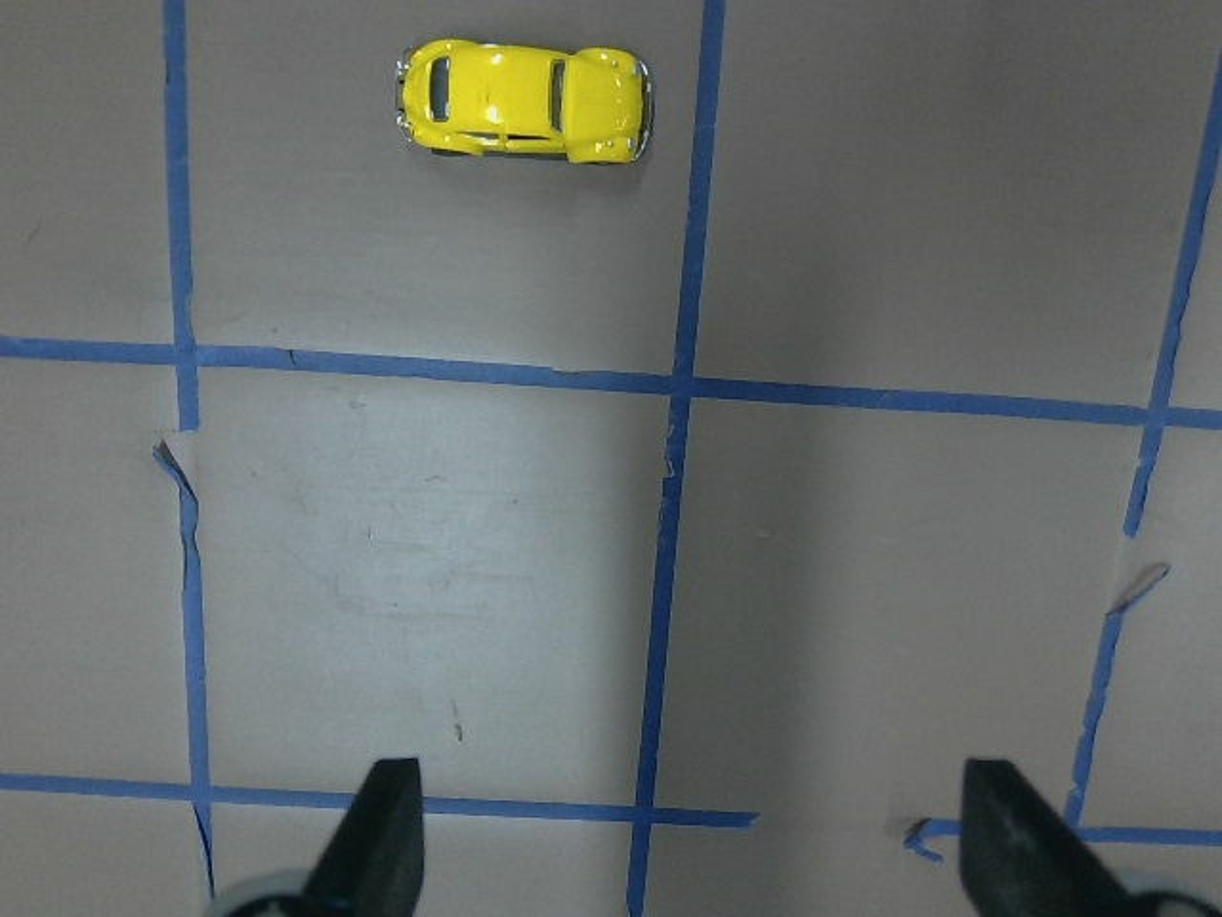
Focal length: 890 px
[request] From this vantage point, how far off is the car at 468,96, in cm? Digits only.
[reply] 37.7
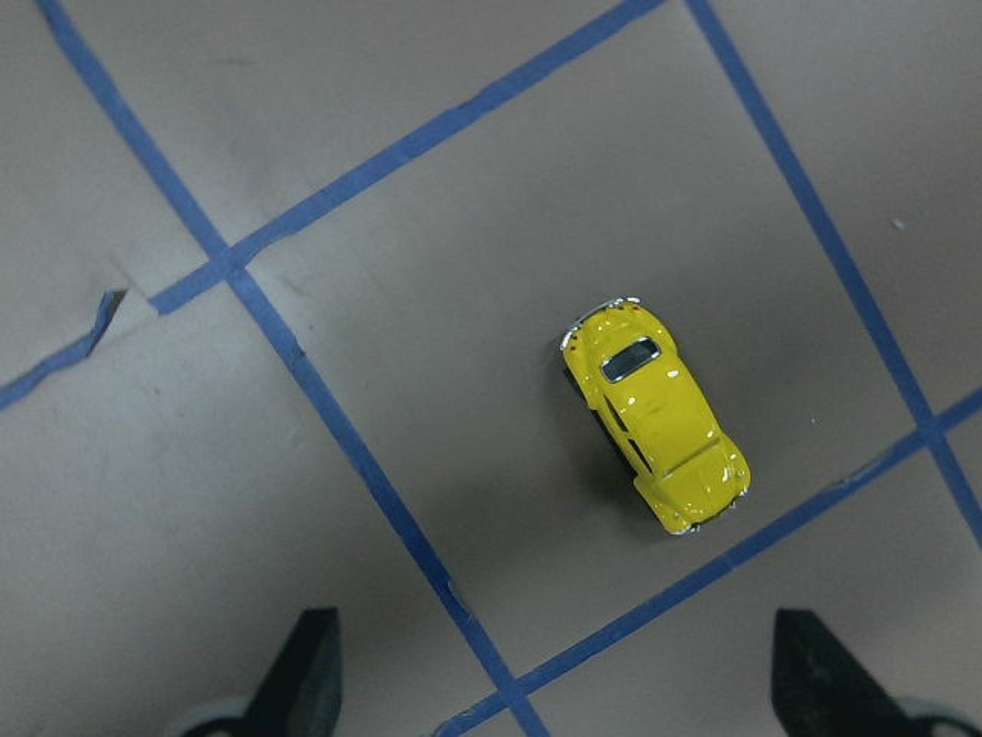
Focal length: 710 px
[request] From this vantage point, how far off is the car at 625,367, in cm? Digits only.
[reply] 30.0
